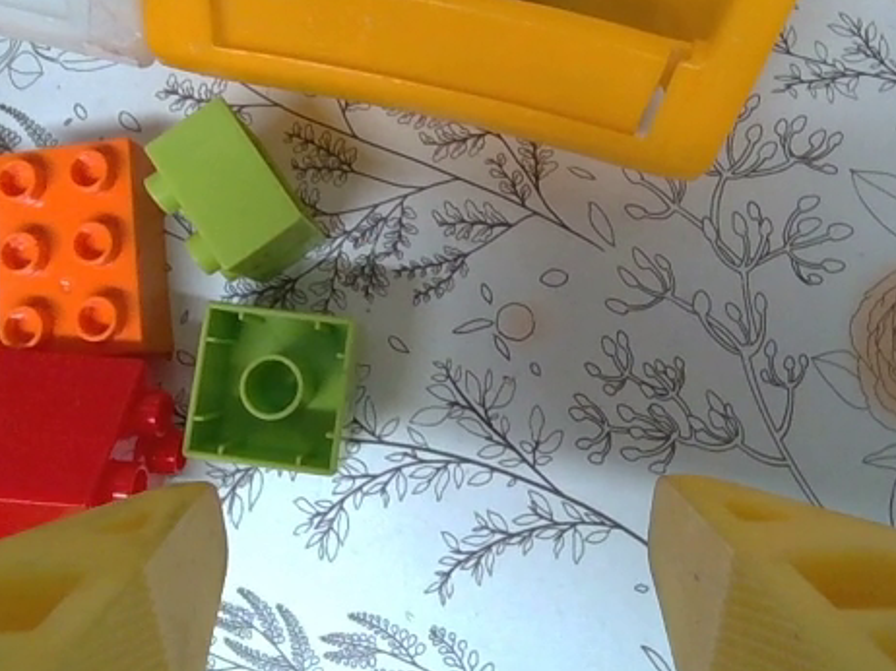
Would moving the green brick at 270,386 left or right bring it to the horizontal centre of the image?
=> right
To get to the green brick at 270,386, what vertical direction in the photo does the orange-yellow bin at 423,55 need to move in?
=> down
Which way must the green brick at 270,386 move to reach the orange-yellow bin at 423,55, left or right?
=> right
